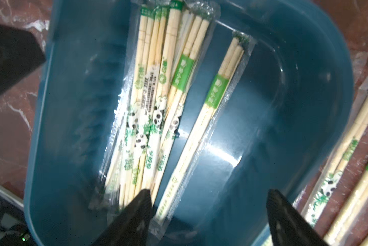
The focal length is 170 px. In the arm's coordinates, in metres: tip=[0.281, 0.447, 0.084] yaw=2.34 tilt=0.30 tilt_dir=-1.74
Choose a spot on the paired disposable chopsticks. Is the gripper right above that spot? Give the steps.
Paired disposable chopsticks: at (162, 82)
Where the gripper would land: (222, 139)
Offset right in the picture ≈ -0.050 m
Offset up in the picture ≈ 0.049 m
Picture right, in the arm's axes = (cos(yaw), sin(yaw)) = (cos(2.34), sin(2.34)) = (-0.696, 0.718)
Picture up, in the arm's axes = (-sin(yaw), cos(yaw)) = (-0.718, -0.696)
Move = offset right · picture right + offset up · picture up = -0.050 · (-0.696, 0.718) + 0.049 · (-0.718, -0.696) = (0.000, -0.070) m
New position = tip + move = (0.281, 0.447) + (0.000, -0.070) = (0.281, 0.377) m
Distance to move = √(0.000² + (-0.070)²) = 0.070 m
Lined up (within 0.02 m)? 0.070 ≥ 0.02, so no
